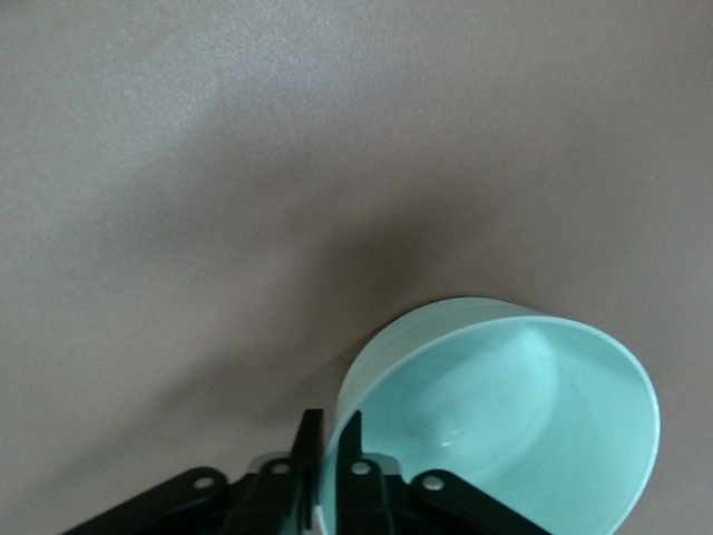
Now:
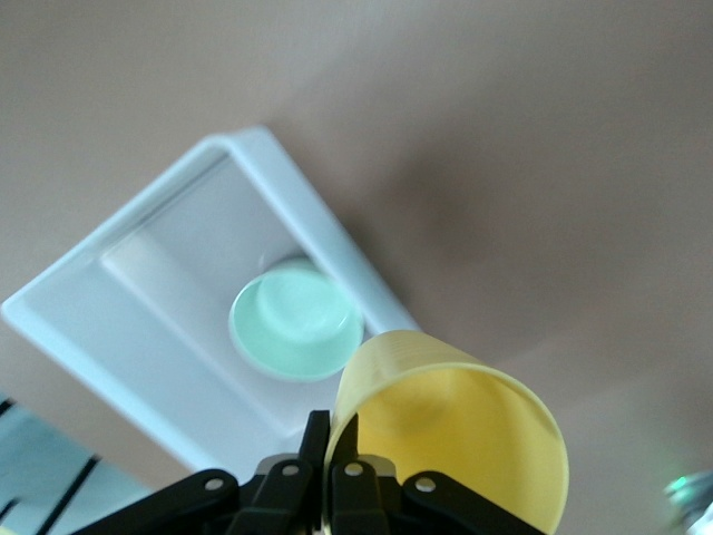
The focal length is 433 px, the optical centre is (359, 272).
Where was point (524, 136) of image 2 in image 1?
[117, 202]
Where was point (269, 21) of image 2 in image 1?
out of view
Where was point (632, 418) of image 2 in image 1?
out of view
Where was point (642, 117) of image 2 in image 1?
[392, 160]
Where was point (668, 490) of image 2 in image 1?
out of view
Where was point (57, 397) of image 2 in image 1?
out of view
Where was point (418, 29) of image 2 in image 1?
out of view
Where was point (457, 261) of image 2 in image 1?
[45, 491]
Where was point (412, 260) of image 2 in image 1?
out of view
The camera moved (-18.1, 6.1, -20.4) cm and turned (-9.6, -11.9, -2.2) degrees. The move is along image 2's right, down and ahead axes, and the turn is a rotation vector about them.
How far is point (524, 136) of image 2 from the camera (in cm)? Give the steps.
Match in image 1: (117, 202)
Lens distortion: small
With the camera's turn undone = (117, 202) rotated by (9.6, 11.9, 2.2) degrees = (221, 127)
Disparity in x = 221 - 524 = -303 px
Pixels from centre = 221 - 359 = -138 px
Depth = (focal length * move right - pixels from centre * move ahead) / disparity = (433 * (-18.1) - (-138) * (-20.4)) / (-303) = (-7837.3 - 2815.2) / (-303) = -10652.5 / (-303) = 35.2 cm
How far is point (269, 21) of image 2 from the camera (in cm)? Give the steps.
Match in image 1: out of view, so can't triangulate
Depth ~ 31.9 cm
